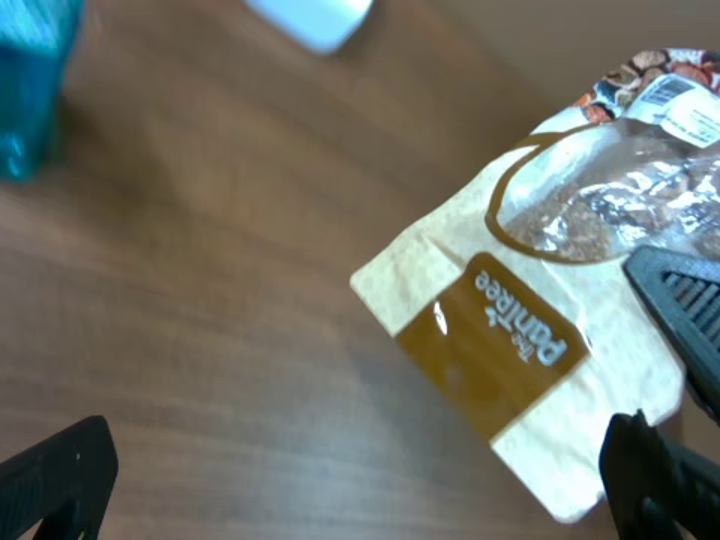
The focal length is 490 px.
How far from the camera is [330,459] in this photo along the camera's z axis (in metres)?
0.355

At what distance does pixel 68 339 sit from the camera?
0.266 m

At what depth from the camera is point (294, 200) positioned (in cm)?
37.4

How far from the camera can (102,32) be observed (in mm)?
304

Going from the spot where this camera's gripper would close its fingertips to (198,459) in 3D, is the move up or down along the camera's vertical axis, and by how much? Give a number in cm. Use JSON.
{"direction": "down", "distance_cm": 8.3}

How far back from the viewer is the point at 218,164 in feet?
1.111

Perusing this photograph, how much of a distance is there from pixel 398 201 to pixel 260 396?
0.213m

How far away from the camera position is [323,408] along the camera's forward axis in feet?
1.177

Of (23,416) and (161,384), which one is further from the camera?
(161,384)

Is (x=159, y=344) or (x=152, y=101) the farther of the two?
(x=152, y=101)

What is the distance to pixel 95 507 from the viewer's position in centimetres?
8.9

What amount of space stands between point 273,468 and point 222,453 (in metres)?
0.039

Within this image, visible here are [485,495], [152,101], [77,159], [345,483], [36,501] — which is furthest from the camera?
[485,495]

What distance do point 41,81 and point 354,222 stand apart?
261 millimetres

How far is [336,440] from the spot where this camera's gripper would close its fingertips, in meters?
0.283

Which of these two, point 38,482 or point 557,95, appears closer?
point 38,482

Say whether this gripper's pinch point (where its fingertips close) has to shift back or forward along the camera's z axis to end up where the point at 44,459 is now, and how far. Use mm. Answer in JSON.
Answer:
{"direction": "back", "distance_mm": 20}

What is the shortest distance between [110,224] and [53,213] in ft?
0.097

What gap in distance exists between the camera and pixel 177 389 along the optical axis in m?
0.297

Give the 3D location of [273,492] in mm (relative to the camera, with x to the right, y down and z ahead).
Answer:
(-58, 149, 324)

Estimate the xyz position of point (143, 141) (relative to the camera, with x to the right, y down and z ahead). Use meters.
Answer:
(-0.138, -0.082, 0.309)

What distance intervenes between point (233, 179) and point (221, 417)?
0.162 metres

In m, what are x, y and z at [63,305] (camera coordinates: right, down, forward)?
(-0.164, 0.020, 0.267)

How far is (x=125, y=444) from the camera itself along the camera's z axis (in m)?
0.274

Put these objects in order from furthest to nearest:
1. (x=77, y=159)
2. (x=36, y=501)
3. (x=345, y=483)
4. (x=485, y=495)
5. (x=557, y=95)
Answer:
(x=557, y=95), (x=485, y=495), (x=345, y=483), (x=77, y=159), (x=36, y=501)

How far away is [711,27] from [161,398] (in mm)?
629

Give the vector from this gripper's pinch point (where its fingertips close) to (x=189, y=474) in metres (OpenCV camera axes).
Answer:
(-0.102, 0.090, 0.198)
